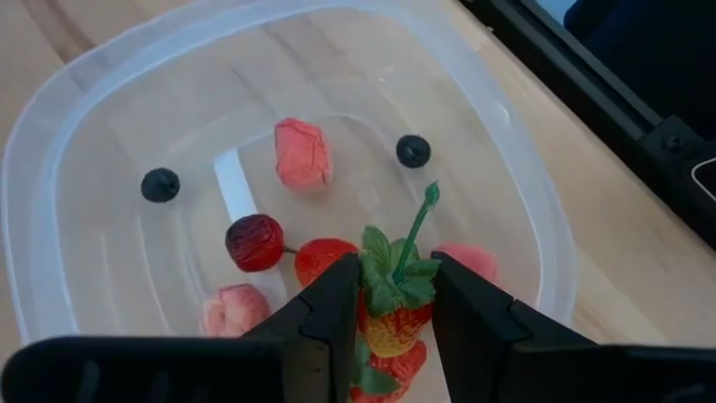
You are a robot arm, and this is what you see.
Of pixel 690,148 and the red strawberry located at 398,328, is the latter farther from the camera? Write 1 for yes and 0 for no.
0
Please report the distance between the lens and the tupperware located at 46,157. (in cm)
17.6 cm
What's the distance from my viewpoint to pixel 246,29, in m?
0.193 m
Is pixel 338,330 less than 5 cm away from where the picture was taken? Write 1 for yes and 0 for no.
0
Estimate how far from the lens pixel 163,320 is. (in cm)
15.5 cm
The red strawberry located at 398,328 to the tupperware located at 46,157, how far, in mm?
193 mm
